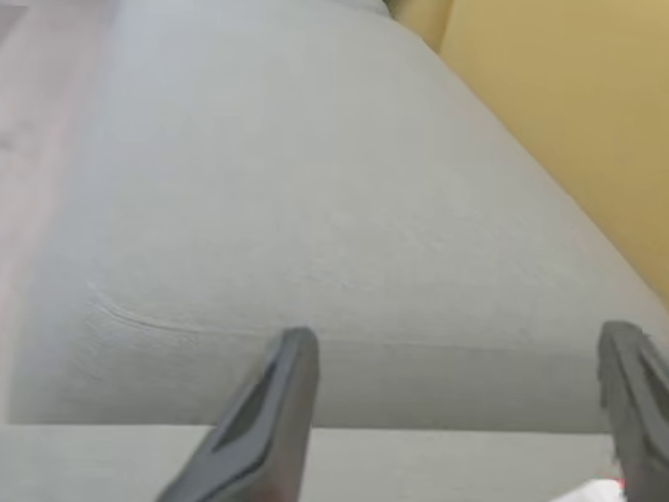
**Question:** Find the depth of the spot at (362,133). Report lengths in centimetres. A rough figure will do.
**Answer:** About 79 cm

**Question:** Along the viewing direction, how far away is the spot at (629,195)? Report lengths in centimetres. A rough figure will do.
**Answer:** About 82 cm

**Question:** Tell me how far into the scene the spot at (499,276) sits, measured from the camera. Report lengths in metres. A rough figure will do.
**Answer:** About 0.61 m

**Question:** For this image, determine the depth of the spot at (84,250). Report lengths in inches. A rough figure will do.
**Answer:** About 22 in

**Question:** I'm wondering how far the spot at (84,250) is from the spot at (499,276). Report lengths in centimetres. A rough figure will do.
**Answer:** About 32 cm

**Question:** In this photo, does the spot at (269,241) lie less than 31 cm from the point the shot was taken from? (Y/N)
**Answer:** N

